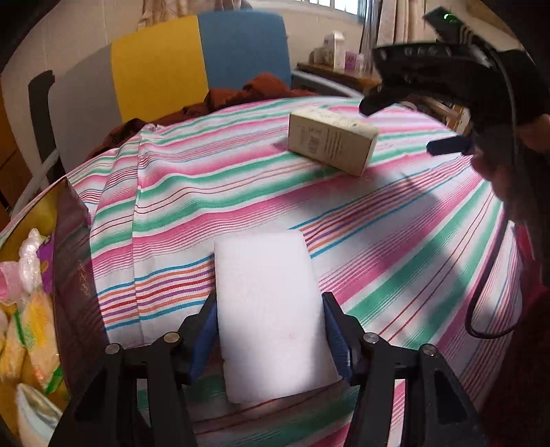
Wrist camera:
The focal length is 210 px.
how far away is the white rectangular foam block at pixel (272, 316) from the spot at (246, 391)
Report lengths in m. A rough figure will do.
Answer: 0.04 meters.
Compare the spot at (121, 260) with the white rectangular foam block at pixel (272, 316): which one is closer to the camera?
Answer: The white rectangular foam block at pixel (272, 316).
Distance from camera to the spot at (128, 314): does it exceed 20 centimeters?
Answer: No.
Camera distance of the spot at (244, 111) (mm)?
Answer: 334 millimeters.
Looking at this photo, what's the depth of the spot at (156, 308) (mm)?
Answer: 120 millimeters.
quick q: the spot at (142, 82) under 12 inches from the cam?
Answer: No.
